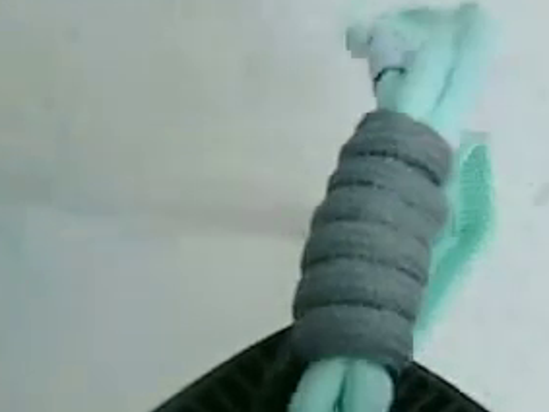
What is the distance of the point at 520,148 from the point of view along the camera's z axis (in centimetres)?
31.3

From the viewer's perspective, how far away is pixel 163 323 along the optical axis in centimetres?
31.5

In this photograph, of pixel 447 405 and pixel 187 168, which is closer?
pixel 447 405

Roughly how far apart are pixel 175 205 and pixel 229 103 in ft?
0.136

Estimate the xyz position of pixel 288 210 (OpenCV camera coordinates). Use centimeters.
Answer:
(0.5, 0.2, 31.6)

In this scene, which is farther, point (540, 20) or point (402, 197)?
point (540, 20)

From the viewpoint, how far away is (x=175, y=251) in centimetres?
31.8

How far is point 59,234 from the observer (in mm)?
322

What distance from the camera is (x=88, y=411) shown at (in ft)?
1.031

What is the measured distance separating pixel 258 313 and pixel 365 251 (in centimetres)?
19.4

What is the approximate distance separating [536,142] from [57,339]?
18.5cm

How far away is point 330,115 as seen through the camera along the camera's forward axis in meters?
0.319

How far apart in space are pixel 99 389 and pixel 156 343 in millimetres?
25

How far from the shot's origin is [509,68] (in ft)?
1.038

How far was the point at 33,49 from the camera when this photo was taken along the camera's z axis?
13.01 inches

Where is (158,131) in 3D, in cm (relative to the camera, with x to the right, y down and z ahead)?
(-4.1, -2.7, 32.3)

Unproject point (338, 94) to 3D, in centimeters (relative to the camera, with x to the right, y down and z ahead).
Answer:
(2.3, -4.1, 32.0)

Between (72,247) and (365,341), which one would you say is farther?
(72,247)

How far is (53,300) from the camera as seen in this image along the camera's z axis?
32.0cm

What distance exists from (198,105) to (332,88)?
4.9 cm

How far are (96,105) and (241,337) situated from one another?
0.098 meters
